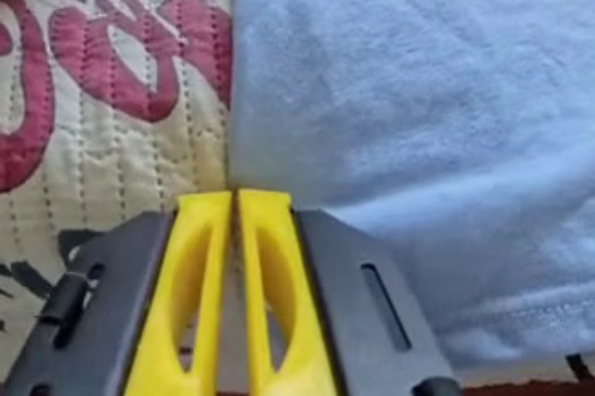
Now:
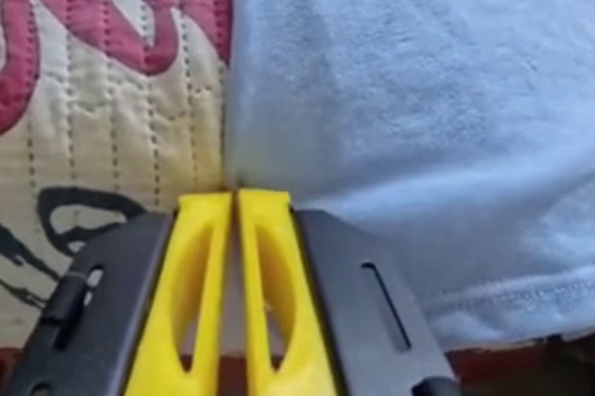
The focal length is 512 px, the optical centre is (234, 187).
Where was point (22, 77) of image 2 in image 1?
[38, 131]
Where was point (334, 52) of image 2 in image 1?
[333, 70]
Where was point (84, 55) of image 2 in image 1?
[94, 109]
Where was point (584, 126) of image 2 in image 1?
out of view
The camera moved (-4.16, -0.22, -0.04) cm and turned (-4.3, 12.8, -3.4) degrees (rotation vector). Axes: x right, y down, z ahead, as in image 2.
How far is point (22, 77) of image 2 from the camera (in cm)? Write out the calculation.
Match in image 1: (38, 131)
Lens distortion: too large to triangulate
Depth ≈ 16.8 cm
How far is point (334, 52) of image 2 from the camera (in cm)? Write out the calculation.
Match in image 1: (333, 70)
Lens distortion: small
With the camera's turn undone = (333, 70) rotated by (4.3, -12.8, 3.4) degrees = (226, 34)
Shift in x = 226 − 334 = -108 px
Pixels from centre = 226 − 234 = -8 px
Depth = (focal length × move right − pixels from centre × move ahead) / shift = (512 × (-4.16) − (-8) × (-0.04)) / (-108) = (-2129.92 − 0.32) / (-108) = -2130.24 / (-108) = 19.7 cm
